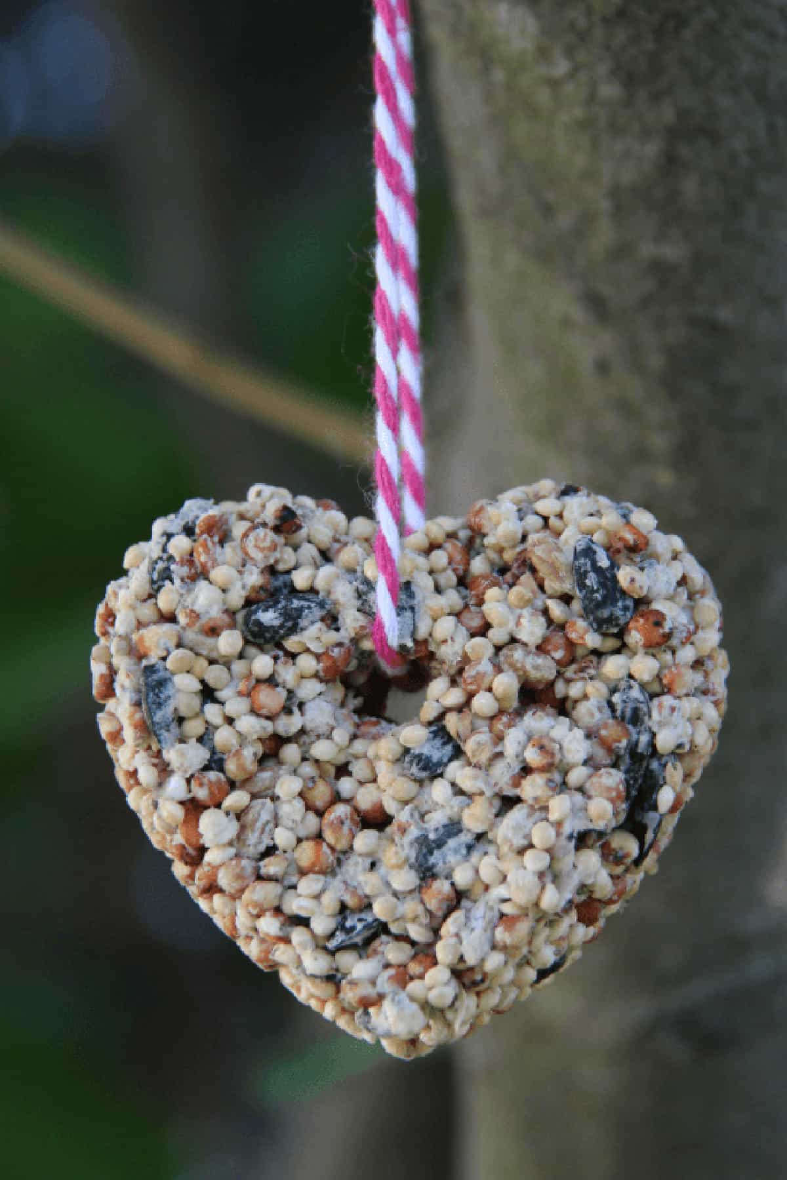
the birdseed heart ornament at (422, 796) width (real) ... 0.063 m
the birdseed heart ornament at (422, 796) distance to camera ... 0.170 m
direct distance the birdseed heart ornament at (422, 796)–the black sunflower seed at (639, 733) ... 0.023 m
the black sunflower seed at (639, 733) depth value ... 0.168 m
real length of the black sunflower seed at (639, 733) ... 0.012 m
